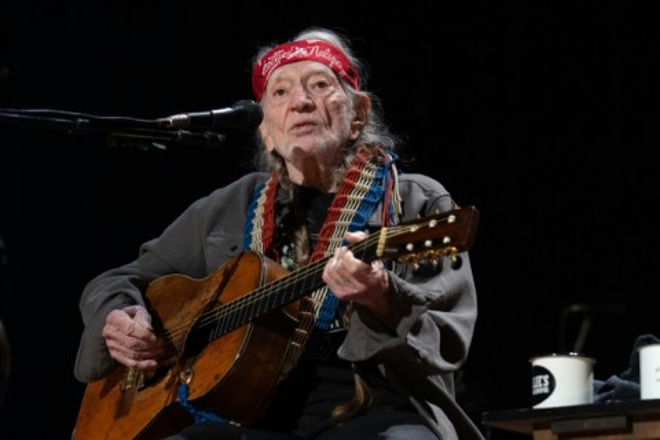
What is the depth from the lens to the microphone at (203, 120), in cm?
563.3
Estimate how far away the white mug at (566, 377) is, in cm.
486.7
